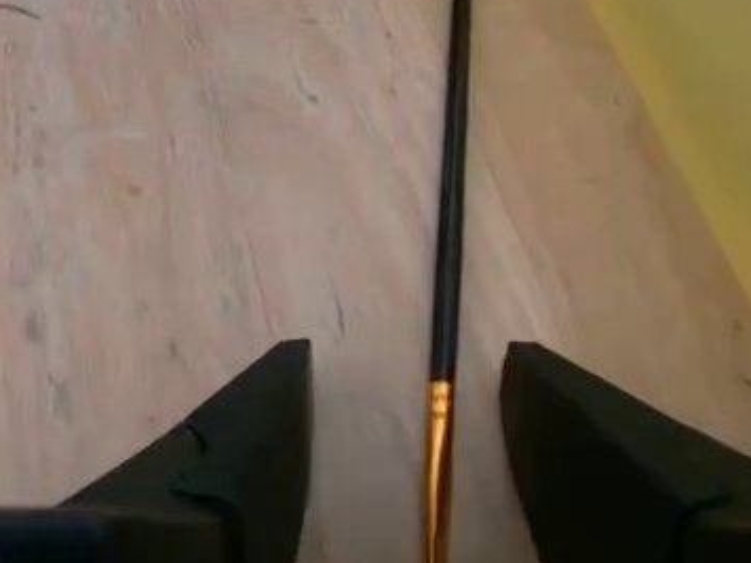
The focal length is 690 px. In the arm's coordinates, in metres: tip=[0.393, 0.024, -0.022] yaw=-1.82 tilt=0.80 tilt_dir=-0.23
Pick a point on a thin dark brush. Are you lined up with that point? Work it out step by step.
Thin dark brush: at (450, 184)
Spot straight below the gripper: (402, 367)
Error right in the image ≈ 0.007 m
Error up in the image ≈ 0.022 m
Image right, in the arm's axes = (cos(yaw), sin(yaw)) = (cos(-1.82), sin(-1.82)) = (-0.247, -0.969)
Image up, in the arm's axes = (-sin(yaw), cos(yaw)) = (0.969, -0.247)
Move = error right × image right + error up × image up = 0.007 × (-0.247, -0.969) + 0.022 × (0.969, -0.247) = (0.020, -0.012) m
Goal = tip + move = (0.393, 0.024) + (0.020, -0.012) = (0.413, 0.012) m
Distance to move = √(0.020² + (-0.012)²) = 0.023 m
Lined up (within 0.02 m)? 0.023 ≥ 0.02, so no
